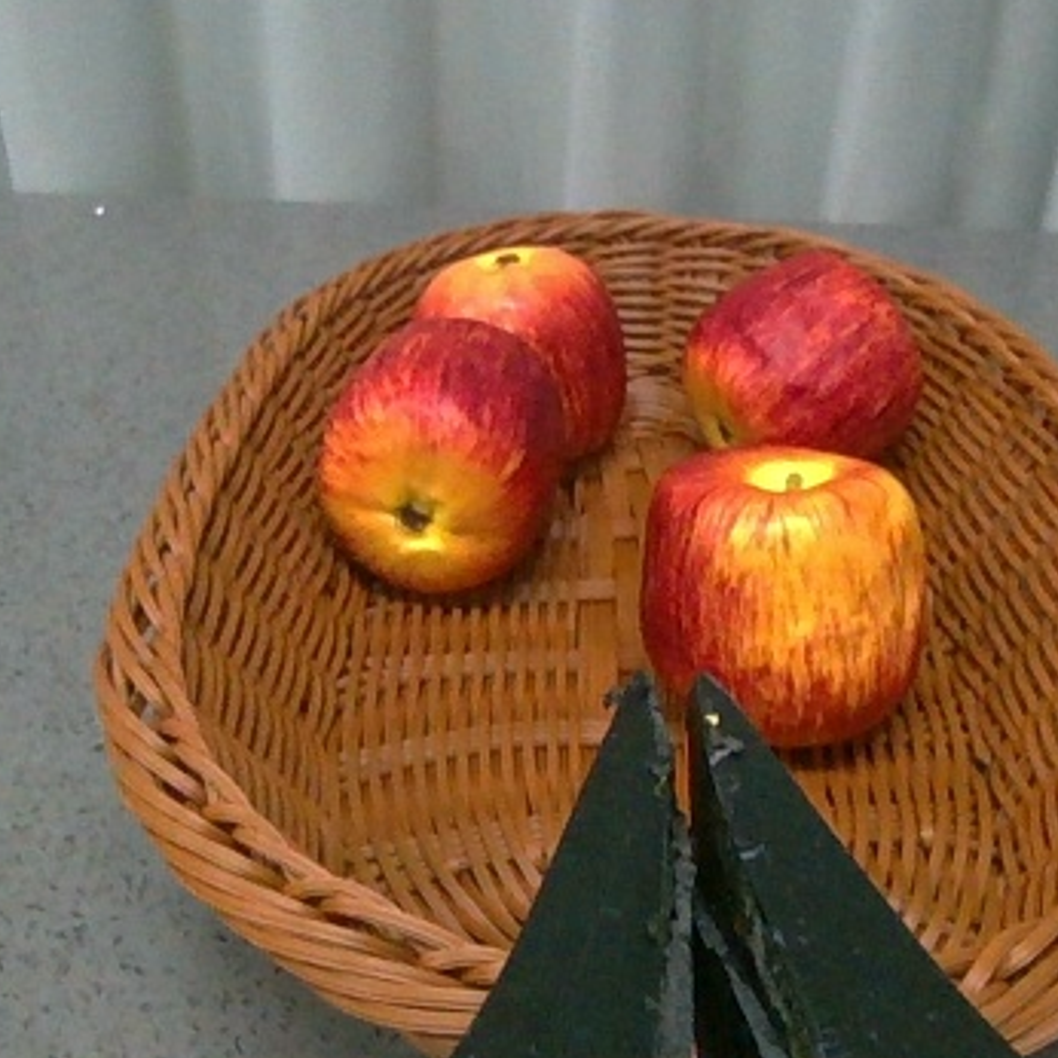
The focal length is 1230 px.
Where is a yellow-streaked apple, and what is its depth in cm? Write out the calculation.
Location: (447, 420)
Edges: (441, 319), (441, 591)
Apparent span = 591 - 319 = 272 px
Physical span ≈ 7.4 cm
Depth = focal length * physical span / apparent span = 1230 * 7.4 / 272 = 33.5 cm
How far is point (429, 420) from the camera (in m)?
0.312
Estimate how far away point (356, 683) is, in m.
0.312
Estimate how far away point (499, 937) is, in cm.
24.6
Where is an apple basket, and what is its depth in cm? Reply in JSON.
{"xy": [350, 756], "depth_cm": 28.8}
